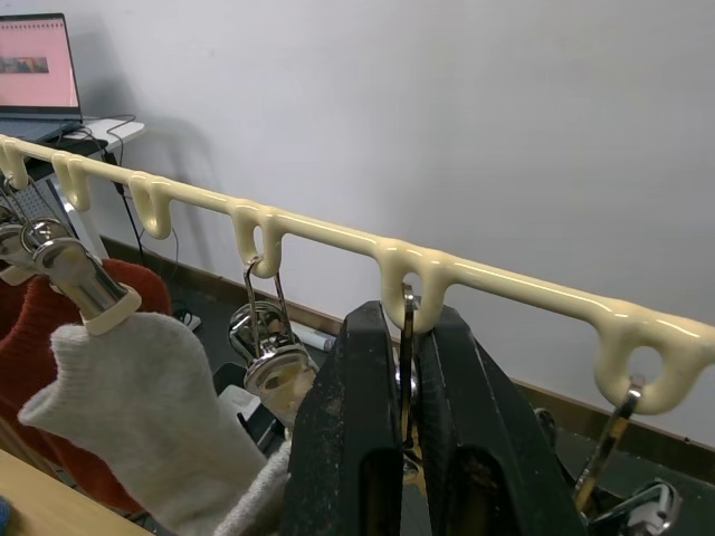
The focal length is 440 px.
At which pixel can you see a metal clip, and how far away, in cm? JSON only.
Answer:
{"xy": [406, 335], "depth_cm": 8.5}

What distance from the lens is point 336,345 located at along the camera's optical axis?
7.8 centimetres

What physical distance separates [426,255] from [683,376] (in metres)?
0.05

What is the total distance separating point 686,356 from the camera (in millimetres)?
77

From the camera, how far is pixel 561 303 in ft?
0.27

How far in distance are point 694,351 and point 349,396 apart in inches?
2.45

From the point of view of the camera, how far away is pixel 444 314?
0.09m

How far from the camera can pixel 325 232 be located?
10.2 centimetres

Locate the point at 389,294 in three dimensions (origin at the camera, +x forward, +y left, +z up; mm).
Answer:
(92, -7, -6)

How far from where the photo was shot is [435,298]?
85mm

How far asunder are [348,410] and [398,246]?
0.125 ft

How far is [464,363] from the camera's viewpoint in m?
0.07

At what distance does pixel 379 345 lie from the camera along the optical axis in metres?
0.07

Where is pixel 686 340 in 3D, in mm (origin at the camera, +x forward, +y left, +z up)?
(77, -59, -13)

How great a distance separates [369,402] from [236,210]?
70mm
